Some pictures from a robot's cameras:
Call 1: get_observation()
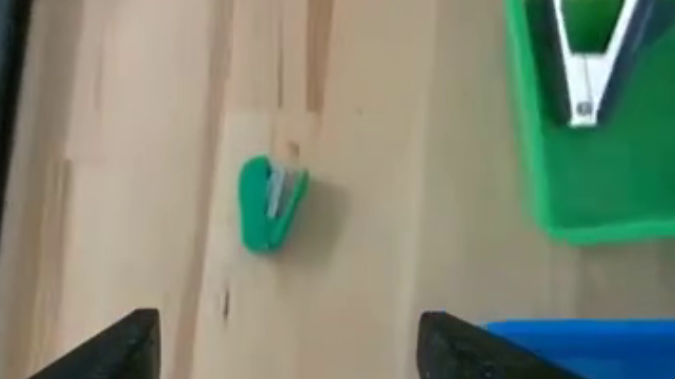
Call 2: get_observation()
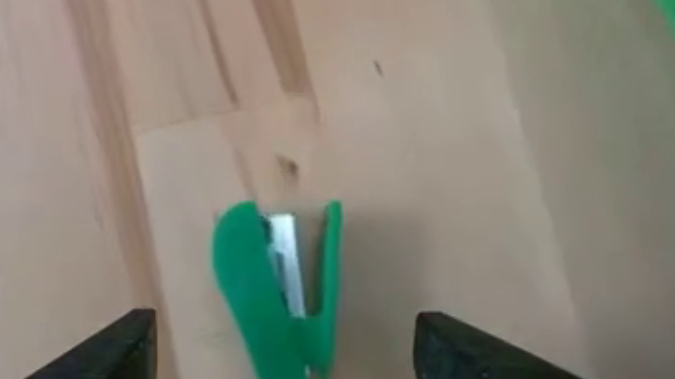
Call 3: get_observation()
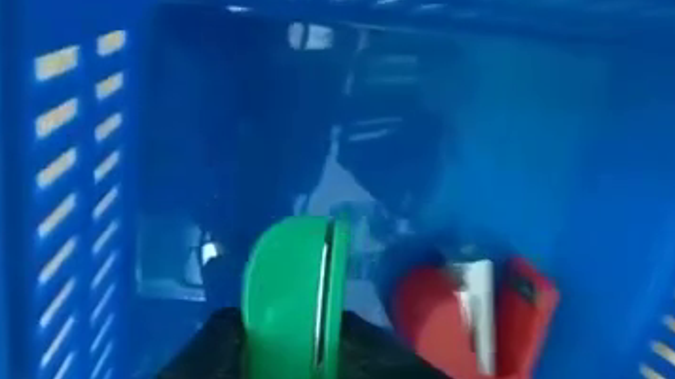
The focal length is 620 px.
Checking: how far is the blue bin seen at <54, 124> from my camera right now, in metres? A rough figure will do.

0.08 m

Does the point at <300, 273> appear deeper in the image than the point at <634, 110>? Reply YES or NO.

NO

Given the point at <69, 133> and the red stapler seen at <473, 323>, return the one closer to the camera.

The point at <69, 133>

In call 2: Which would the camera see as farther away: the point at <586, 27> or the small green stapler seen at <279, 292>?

The point at <586, 27>

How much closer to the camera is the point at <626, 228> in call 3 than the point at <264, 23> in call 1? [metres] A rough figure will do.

0.13 m

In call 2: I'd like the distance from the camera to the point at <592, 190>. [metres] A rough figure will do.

0.14 m

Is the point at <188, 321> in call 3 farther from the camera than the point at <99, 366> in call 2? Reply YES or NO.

YES

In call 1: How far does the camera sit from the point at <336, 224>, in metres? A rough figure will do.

0.26 m

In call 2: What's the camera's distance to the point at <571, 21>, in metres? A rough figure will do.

0.15 m

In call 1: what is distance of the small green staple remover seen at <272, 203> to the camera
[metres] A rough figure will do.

0.25 m

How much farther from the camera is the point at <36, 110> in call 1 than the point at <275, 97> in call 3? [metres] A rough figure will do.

0.15 m

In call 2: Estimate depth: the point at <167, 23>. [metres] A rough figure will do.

0.14 m

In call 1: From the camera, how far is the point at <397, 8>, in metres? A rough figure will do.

0.28 m

